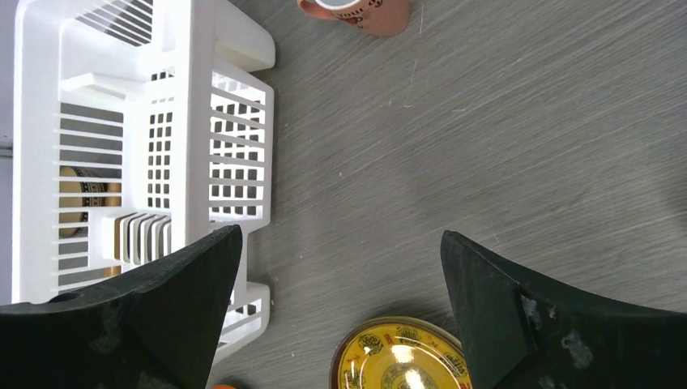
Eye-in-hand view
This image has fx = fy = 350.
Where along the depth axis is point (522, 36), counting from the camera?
The depth is 283 mm.
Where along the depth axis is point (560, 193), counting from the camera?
The depth is 271 mm.
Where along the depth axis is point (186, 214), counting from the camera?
The depth is 263 mm.
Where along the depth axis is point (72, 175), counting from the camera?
The depth is 452 mm.
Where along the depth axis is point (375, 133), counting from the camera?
The depth is 346 mm.
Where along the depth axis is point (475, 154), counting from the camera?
The depth is 301 mm.
